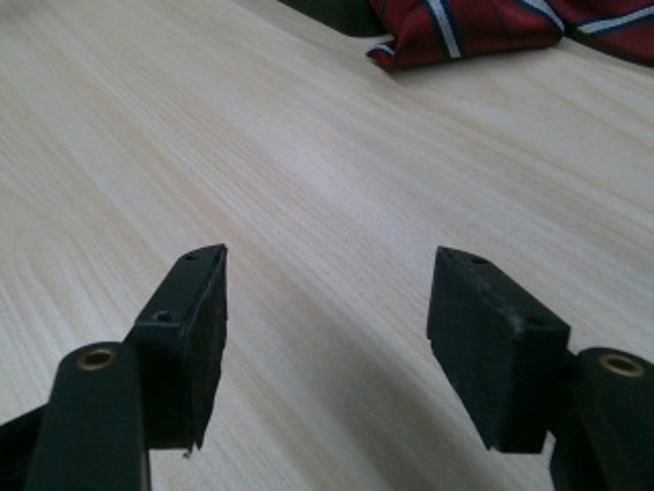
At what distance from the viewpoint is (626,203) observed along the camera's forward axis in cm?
15.0

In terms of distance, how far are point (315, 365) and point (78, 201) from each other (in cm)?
12.0

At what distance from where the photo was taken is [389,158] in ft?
0.548

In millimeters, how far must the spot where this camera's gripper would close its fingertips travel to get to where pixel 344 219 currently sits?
49

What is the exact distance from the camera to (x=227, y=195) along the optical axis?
0.168 metres

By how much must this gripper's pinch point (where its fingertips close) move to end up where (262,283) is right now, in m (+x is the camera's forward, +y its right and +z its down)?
(0.038, -0.020, 0.006)

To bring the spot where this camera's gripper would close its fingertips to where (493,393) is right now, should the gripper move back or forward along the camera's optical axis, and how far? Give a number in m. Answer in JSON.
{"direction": "back", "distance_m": 0.037}

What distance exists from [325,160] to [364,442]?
9.9 cm

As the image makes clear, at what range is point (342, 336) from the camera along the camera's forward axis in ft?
0.460

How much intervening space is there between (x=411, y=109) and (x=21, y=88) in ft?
0.632

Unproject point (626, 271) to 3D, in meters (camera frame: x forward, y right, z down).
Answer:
(0.140, 0.089, 0.008)

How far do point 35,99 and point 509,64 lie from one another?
0.709ft

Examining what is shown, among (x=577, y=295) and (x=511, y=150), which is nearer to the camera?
(x=577, y=295)

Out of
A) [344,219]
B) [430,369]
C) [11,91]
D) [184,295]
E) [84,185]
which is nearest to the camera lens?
[184,295]

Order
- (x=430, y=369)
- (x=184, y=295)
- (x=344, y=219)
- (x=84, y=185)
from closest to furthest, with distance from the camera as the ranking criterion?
1. (x=184, y=295)
2. (x=430, y=369)
3. (x=344, y=219)
4. (x=84, y=185)

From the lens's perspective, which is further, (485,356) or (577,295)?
(577,295)

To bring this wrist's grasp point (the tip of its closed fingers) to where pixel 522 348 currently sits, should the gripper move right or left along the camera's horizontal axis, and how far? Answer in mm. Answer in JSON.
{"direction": "right", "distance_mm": 31}

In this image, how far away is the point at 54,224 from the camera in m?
0.171

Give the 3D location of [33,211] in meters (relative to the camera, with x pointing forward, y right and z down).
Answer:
(0.175, -0.123, -0.014)

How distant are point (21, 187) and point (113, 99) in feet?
0.188

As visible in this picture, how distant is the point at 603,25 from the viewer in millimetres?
172

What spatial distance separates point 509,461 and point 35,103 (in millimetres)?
243

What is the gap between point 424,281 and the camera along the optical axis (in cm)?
14.5

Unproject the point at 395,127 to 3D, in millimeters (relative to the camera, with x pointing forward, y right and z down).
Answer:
(173, 26, -45)

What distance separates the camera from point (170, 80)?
0.199 metres

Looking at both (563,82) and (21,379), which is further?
(563,82)

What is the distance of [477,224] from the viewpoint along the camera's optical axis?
0.499 feet
